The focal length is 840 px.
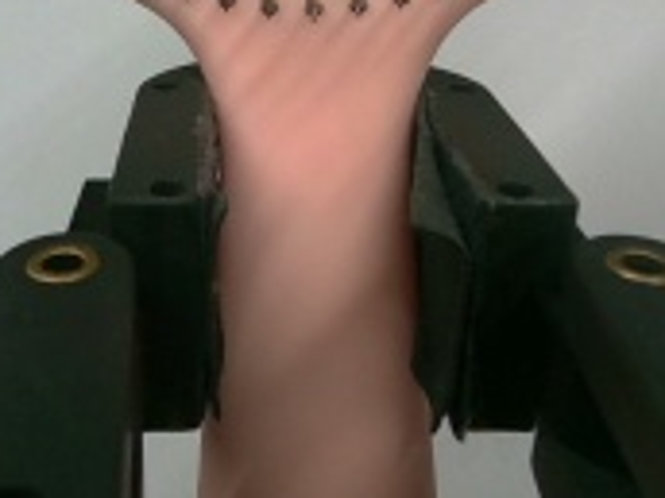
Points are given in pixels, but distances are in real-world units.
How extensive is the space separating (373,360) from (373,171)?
0.02 meters

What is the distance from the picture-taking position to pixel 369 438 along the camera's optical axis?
8.9 cm

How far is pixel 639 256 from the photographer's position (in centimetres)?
7.8

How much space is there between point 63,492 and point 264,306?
42 millimetres

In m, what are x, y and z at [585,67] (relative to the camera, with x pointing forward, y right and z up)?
(0.221, 0.065, 0.047)

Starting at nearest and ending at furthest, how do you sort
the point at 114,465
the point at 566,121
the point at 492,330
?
the point at 114,465 < the point at 492,330 < the point at 566,121

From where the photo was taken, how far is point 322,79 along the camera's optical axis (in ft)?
0.31

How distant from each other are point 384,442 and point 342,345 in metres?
0.01

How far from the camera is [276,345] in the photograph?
0.09m

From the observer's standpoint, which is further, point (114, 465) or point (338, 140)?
point (338, 140)

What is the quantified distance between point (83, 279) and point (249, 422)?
0.03 m

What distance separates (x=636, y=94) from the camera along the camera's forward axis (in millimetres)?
213

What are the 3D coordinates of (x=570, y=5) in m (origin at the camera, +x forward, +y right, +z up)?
(0.234, 0.065, 0.068)

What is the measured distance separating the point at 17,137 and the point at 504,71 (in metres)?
0.14

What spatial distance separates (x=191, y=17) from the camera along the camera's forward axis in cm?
9.5

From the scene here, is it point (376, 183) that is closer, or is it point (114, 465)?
point (114, 465)

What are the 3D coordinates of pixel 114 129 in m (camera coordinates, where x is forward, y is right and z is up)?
(0.237, -0.064, 0.035)

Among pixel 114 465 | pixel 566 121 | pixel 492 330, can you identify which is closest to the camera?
pixel 114 465

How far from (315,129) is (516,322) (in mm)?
30

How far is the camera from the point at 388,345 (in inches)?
3.61

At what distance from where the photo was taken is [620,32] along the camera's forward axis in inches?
8.87

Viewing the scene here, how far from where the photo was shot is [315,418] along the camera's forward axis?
0.295 ft
